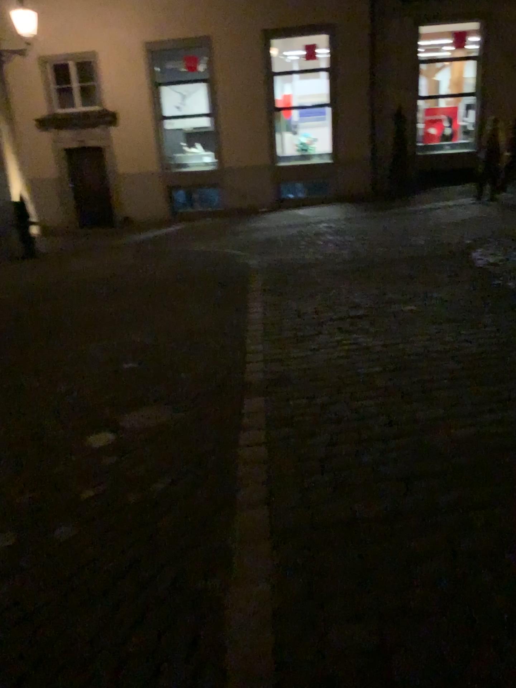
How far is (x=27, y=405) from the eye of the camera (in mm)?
3678

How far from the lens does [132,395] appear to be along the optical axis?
375cm

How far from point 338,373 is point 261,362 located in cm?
63

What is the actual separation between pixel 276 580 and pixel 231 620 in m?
0.22

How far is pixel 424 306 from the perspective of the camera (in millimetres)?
4887

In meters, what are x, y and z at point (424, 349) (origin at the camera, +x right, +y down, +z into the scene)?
(1.15, 0.09, 3.94)

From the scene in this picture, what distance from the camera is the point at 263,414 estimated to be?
3.29 meters

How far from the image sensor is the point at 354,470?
8.54 feet

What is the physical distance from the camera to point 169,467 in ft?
9.20

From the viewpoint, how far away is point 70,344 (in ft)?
16.2

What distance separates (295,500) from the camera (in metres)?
2.43

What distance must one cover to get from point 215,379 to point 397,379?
47.8 inches

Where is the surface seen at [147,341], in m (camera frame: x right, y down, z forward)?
(-0.92, 0.04, 4.86)

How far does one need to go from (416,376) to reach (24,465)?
2.28 m

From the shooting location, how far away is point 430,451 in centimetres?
266

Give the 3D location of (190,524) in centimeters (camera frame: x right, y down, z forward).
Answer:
(-27, 77, 235)
